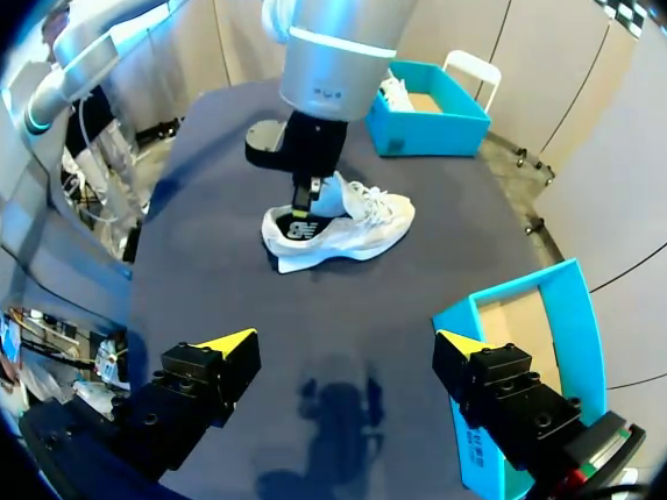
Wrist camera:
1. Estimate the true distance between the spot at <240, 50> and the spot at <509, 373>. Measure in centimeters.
220.9 cm
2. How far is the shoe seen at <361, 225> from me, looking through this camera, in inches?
15.5 in
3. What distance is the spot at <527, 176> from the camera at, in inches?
65.1 in
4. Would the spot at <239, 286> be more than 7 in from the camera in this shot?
Yep
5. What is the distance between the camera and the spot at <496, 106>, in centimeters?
149.5 cm
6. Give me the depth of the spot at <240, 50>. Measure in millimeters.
1344 mm
